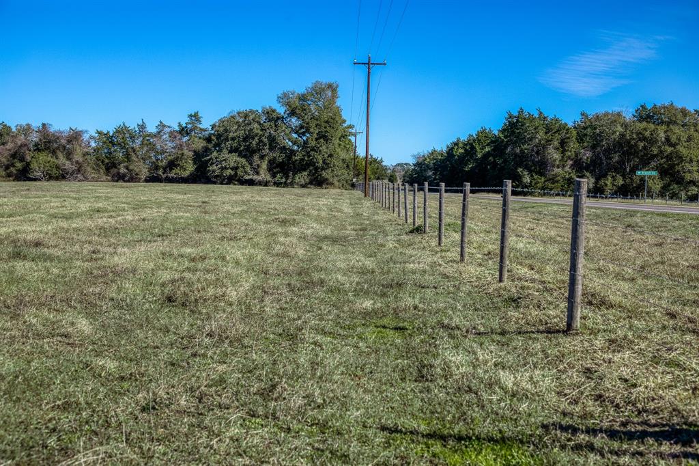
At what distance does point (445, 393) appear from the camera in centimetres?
372

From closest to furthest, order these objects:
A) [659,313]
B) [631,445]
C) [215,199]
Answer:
[631,445] < [659,313] < [215,199]

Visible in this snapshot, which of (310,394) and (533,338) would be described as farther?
(533,338)

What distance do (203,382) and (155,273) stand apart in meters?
4.49

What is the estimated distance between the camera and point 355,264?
9.03 metres

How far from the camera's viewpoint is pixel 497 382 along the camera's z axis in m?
3.89

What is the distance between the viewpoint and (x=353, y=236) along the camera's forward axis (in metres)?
13.2

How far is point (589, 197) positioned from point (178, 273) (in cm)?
4483

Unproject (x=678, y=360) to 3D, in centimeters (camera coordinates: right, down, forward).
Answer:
(298, 116, 417)

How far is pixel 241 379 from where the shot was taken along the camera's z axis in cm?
387

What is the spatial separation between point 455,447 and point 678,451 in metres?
1.38

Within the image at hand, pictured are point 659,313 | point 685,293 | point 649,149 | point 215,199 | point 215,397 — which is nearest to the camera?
point 215,397

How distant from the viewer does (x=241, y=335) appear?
4941 mm

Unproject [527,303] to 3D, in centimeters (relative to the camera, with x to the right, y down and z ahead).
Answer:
(237, 93, 613)

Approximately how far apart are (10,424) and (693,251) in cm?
1331

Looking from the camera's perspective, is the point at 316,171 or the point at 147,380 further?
the point at 316,171

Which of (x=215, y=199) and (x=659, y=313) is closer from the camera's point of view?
(x=659, y=313)

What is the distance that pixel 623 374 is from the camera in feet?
12.9

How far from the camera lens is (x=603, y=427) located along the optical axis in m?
3.20

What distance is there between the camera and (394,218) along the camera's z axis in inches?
722

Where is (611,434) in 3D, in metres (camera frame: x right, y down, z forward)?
(1.77, 1.36, 3.10)

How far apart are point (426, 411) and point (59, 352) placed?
136 inches

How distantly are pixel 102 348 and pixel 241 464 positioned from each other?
8.15 ft
